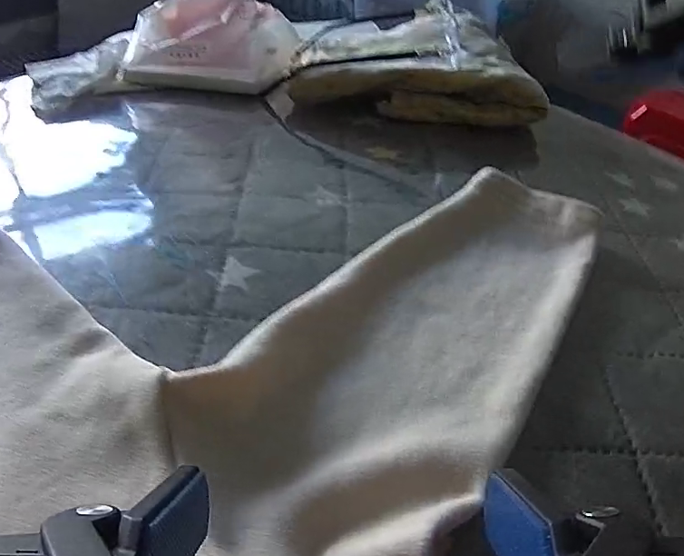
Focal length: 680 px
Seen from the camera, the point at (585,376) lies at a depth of 24.9cm.
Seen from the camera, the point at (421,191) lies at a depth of 37.5cm.
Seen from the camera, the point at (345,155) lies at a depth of 41.1cm.
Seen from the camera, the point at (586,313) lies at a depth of 28.5cm.
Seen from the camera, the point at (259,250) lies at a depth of 31.2cm.
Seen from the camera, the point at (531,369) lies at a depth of 23.7cm.
